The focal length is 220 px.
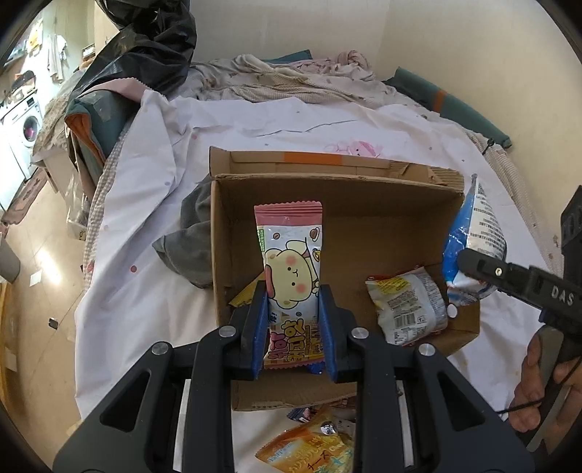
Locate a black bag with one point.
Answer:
[146, 47]

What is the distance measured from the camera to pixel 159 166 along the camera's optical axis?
1.144 ft

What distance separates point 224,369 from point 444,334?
283mm

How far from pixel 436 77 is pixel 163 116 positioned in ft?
5.00

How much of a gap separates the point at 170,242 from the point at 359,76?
3.457 feet

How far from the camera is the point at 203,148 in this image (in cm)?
40.9

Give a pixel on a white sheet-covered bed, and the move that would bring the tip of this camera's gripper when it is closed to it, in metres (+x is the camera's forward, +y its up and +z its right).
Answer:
[146,218], offset (0.157, 0.057, -0.221)

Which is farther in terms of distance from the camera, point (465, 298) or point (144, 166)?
point (144, 166)

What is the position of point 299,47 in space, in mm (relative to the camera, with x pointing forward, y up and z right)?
(1163, 1298, 49)

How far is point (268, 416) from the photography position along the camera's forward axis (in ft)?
0.59

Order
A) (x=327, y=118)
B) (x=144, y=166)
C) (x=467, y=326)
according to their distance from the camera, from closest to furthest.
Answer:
(x=467, y=326), (x=144, y=166), (x=327, y=118)

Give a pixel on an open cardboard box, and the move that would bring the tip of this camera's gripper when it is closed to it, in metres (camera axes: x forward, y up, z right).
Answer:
[364,204], offset (0.111, 0.067, 0.081)

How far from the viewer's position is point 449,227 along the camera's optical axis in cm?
24.3

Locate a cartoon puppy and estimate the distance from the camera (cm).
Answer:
[291, 269], 10.9 cm

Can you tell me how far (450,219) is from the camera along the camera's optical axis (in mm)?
240

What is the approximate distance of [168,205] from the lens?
0.34 metres

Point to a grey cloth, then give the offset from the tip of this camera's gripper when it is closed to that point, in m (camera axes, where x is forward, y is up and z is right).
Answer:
[189, 247], offset (0.131, 0.016, -0.129)

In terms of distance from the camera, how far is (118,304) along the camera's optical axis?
0.728 feet

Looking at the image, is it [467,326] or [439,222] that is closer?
[467,326]

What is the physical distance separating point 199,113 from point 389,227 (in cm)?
50.7

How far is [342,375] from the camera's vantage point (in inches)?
2.52

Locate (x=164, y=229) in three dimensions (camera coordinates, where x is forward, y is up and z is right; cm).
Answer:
(31.0, 0.6, -19.9)
